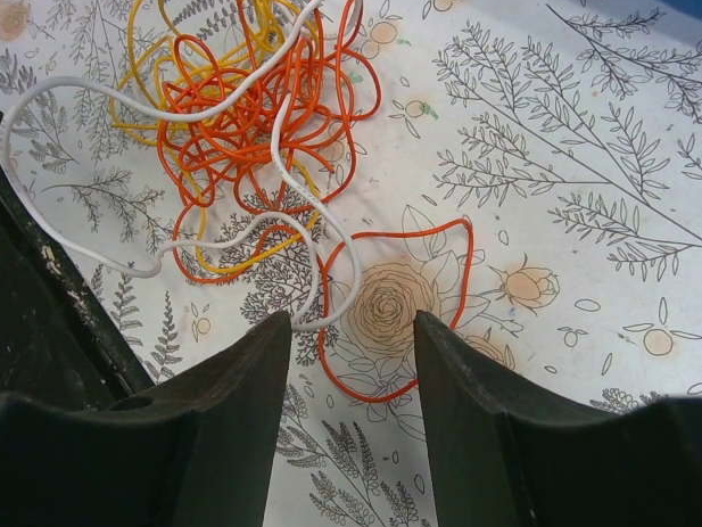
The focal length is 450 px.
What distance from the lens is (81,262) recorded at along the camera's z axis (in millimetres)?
242

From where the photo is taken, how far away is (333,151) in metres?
0.206

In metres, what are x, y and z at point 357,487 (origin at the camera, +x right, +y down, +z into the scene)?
(0.003, 0.090, 0.179)

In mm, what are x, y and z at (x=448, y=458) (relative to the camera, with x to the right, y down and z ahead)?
(21, 41, 94)

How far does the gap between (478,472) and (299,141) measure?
0.171m

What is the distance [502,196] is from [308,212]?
0.084m

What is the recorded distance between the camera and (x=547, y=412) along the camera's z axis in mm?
67

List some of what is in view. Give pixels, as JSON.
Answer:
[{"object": "white strand", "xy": [314, 266]}]

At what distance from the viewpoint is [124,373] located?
230 mm

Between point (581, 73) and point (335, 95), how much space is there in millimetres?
106

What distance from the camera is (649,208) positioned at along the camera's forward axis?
0.534 feet

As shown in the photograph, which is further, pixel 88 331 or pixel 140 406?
pixel 88 331

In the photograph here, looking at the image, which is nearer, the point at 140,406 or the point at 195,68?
the point at 140,406

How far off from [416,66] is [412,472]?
0.173 metres

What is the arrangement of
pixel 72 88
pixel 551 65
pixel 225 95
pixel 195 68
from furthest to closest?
pixel 72 88, pixel 195 68, pixel 225 95, pixel 551 65

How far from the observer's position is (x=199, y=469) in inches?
2.56

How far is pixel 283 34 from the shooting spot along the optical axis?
22.5cm

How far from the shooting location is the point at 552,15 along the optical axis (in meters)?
0.185
